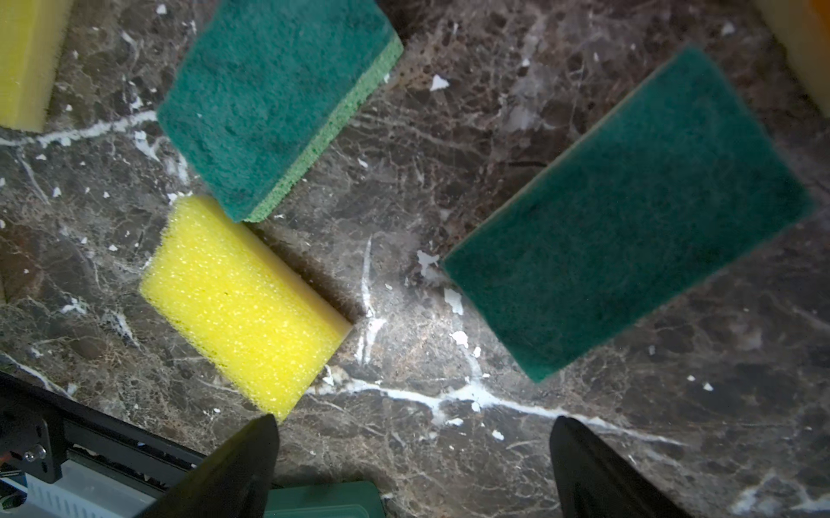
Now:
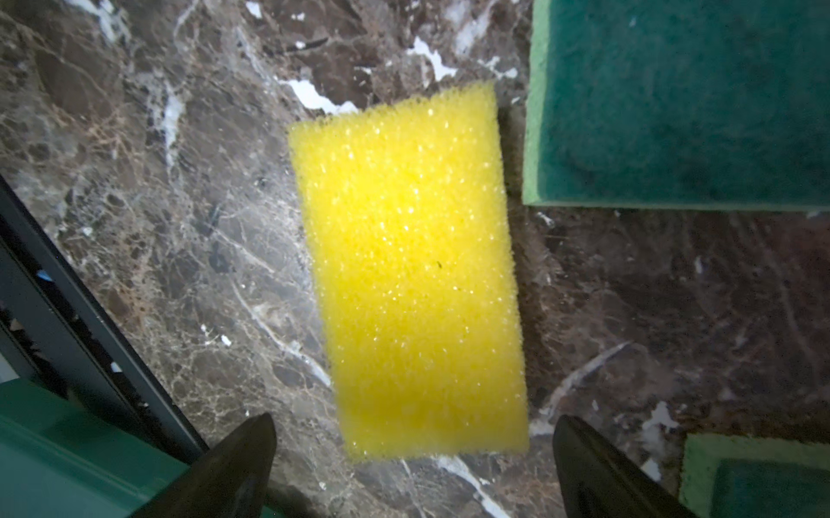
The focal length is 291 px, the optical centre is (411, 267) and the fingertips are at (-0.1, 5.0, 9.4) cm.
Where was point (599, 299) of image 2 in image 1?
[337, 229]
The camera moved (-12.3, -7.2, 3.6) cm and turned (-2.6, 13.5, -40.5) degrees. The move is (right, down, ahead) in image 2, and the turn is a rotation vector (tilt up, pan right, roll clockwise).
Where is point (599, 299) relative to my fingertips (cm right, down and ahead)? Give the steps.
Match in image 1: (337, 229)
Lens distortion: small
Corrected for the turn = (337, 229) rotated by (2.6, -13.5, 40.5) degrees = (316, 146)
Parallax in x = 316 - 599 = -283 px
Pixels from centre = 316 - 411 = -95 px
Depth = (focal length · move right - pixels from centre · move ahead) / parallax = (291 · (-12.3) - (-95) · 3.6) / (-283) = (-3579.3 - (-342)) / (-283) = -3237.3 / (-283) = 11.4 cm
Right of the camera = (x - centre x) · depth / focal length = (599 - 411) · 11.4 / 291 = 7.4 cm
Down from the camera = (y - centre y) · depth / focal length = (299 - 267) · 11.4 / 291 = 1.3 cm
From the fingertips = (right, down, depth) - fingertips = (7.4, 1.3, 11.4) - (-0.1, 5.0, 9.4) = (7.5, -3.7, 2.0) cm
Between the fingers? no
